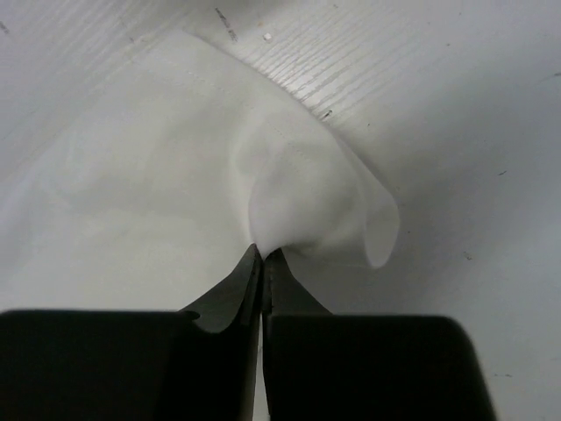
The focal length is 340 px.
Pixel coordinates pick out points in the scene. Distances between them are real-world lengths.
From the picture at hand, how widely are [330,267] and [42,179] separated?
0.472 feet

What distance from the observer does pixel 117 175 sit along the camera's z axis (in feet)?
0.52

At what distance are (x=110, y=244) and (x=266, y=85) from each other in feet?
0.35

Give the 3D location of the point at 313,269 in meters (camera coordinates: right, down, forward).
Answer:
(0.015, 0.024, 0.155)

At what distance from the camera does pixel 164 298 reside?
0.552ft

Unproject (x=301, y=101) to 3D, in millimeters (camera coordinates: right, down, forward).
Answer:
(8, -47, 141)

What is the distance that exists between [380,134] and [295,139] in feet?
0.11

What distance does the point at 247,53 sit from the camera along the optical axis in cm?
14.0

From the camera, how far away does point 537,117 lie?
130 mm

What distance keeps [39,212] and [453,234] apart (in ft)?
0.64

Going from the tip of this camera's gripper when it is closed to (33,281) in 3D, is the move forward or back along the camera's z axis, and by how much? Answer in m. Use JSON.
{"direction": "forward", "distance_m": 0.028}

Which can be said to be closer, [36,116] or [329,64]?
[329,64]

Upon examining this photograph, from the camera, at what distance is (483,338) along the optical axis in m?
0.15

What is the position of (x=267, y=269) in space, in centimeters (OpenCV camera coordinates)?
(-0.4, 1.8, 11.4)

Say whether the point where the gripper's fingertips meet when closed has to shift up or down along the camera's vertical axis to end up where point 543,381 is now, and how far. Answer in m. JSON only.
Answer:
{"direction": "down", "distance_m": 0.057}

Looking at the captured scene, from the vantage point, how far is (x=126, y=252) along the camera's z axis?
16.6 cm

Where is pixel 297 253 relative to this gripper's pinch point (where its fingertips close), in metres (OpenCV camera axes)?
(0.014, 0.000, 0.005)

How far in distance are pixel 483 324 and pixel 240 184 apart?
0.405 feet

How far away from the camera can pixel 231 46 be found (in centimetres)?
14.0

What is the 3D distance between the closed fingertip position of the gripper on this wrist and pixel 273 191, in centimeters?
2.7

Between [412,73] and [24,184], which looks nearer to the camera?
[412,73]

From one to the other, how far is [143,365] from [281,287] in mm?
67

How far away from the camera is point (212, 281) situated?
0.535 feet

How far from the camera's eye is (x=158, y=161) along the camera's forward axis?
155 millimetres
